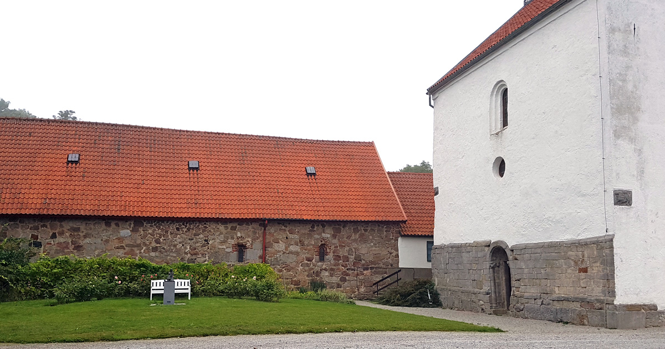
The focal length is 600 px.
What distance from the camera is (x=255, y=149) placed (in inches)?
914

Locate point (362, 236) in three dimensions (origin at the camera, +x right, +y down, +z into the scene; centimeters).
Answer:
(107, 221, 2114)

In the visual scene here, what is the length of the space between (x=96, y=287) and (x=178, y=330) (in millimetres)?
5930

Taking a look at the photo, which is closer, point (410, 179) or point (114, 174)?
point (114, 174)

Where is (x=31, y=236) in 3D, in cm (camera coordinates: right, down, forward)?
(-896, 184, 1780)

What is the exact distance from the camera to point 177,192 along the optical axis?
19953 millimetres

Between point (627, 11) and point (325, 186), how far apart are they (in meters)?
12.1

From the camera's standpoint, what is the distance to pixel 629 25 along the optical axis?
42.2 ft

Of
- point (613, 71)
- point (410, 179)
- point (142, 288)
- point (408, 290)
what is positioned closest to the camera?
point (613, 71)

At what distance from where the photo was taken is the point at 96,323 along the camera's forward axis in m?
10.8

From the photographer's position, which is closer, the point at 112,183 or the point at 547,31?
the point at 547,31

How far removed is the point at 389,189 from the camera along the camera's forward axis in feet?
75.5

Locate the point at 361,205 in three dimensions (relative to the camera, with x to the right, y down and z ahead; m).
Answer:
(1.05, 1.14, 21.64)

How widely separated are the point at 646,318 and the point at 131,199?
48.5 ft

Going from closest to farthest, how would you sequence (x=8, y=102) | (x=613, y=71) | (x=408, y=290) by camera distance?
(x=613, y=71) → (x=408, y=290) → (x=8, y=102)

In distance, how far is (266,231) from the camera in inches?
789

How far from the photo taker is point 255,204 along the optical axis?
20.4 metres

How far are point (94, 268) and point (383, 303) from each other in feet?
28.6

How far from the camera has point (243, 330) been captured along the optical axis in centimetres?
1052

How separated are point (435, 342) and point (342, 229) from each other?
1141 centimetres

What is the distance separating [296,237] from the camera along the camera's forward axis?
2041 cm

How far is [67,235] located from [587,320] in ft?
47.8

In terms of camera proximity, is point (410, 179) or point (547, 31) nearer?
point (547, 31)
